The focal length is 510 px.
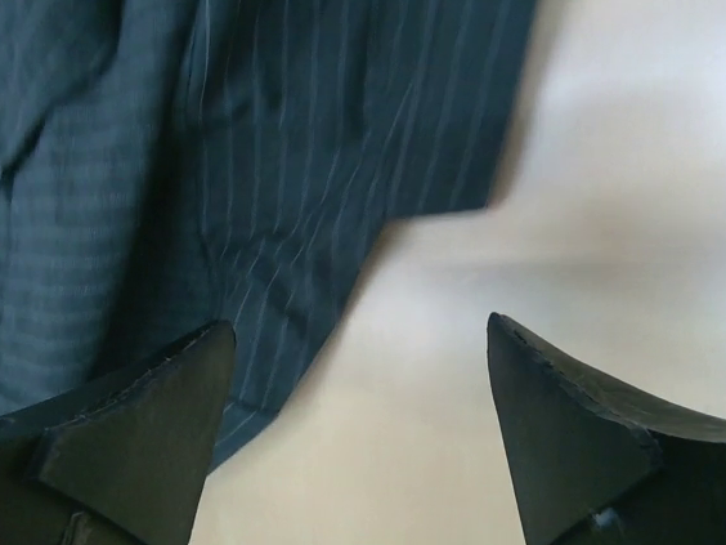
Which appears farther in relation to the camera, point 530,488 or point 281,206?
point 281,206

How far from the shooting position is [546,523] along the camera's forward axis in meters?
0.099

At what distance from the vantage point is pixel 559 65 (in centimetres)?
17.2

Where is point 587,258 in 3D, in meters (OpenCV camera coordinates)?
(0.082, -0.005, 0.184)

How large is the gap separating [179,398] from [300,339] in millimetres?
142

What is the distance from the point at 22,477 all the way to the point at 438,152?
0.169 metres

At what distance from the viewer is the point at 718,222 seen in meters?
0.161

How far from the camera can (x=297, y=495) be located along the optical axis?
0.295 metres

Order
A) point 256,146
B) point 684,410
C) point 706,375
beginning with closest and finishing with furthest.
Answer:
point 684,410 < point 706,375 < point 256,146

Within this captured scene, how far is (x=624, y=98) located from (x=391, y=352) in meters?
0.140

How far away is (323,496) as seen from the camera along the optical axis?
0.284 m

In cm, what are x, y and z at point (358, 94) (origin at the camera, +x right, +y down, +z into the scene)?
(-0.2, -7.3, 20.8)

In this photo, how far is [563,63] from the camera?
0.171m

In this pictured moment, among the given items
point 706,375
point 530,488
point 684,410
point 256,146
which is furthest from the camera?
point 256,146

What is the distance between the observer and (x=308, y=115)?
0.214 m

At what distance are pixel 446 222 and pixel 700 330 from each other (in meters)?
0.099

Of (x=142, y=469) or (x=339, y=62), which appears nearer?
(x=142, y=469)

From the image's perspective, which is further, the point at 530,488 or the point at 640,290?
the point at 640,290

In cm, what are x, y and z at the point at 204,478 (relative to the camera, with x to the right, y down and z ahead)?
(-3.8, 5.0, 12.4)

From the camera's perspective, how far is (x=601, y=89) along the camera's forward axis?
0.168 m

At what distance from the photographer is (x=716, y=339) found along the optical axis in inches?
6.67

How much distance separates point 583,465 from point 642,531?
16 mm
